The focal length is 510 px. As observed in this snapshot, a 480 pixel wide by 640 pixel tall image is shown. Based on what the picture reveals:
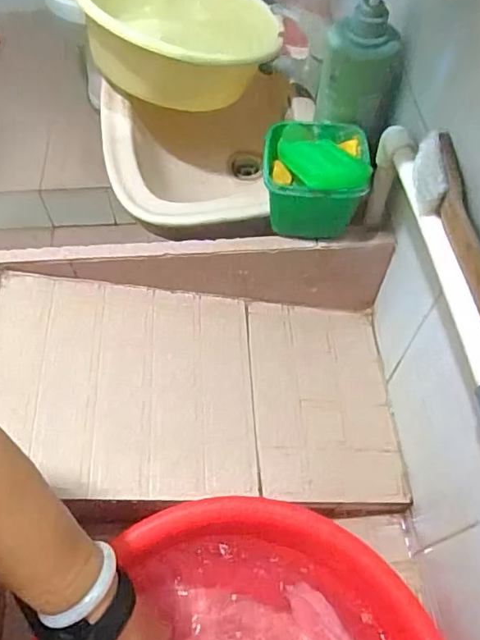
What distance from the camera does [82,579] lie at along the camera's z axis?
14.03 inches

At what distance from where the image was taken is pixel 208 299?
2.193 ft

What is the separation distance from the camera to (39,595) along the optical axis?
34.3 cm

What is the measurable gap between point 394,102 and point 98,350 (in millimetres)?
427

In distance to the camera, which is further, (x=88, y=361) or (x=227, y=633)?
(x=88, y=361)

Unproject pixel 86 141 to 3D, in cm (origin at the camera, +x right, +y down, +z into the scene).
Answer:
(-49.5, -57.4, 165.7)

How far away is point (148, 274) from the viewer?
0.63 m

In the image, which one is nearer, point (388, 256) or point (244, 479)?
point (244, 479)

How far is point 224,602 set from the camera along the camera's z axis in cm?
51.7

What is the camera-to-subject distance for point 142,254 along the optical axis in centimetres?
60.5

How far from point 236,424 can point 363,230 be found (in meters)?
0.28

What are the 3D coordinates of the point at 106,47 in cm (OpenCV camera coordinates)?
(-17.6, -35.8, 67.9)

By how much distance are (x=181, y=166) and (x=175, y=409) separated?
1.402 feet

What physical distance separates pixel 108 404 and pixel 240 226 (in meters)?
0.26

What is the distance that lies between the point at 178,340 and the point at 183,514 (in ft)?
0.69

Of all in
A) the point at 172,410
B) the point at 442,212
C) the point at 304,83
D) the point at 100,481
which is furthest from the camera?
the point at 304,83

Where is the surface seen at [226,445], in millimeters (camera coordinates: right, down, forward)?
(-16, 142, 576)

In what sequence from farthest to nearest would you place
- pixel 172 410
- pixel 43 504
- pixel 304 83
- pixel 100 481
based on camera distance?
pixel 304 83 > pixel 172 410 > pixel 100 481 > pixel 43 504

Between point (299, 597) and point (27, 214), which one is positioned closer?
point (299, 597)

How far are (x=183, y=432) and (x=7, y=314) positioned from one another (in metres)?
0.24

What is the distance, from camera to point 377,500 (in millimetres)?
593

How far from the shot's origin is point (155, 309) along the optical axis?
643 millimetres

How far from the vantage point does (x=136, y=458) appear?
542mm
